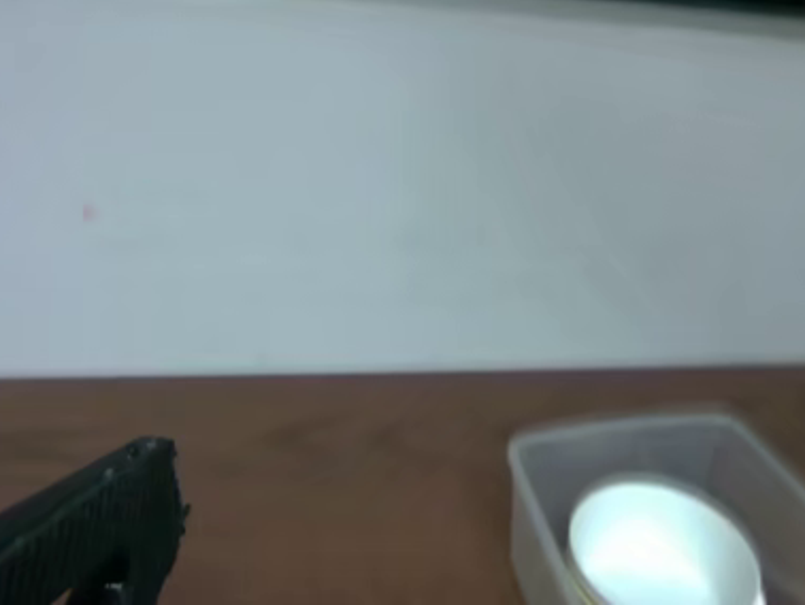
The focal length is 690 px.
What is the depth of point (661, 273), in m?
0.705
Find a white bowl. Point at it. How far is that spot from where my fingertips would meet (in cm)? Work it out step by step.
Where the fingertips would meet: pixel (489, 468), depth ~ 9.5 cm
White bowl: pixel (656, 542), depth ~ 47.0 cm
Ahead = object depth - fingertip depth = 47.0 - 9.5 = 37.5 cm
Right of the fingertips ~ 11.0 cm
Down from the fingertips ~ 18.4 cm
Straight-line distance = sqrt(ahead**2 + right**2 + down**2) = sqrt(37.5**2 + 11.0**2 + 18.4**2) = 43.2 cm
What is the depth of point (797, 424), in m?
0.673
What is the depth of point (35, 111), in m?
0.544
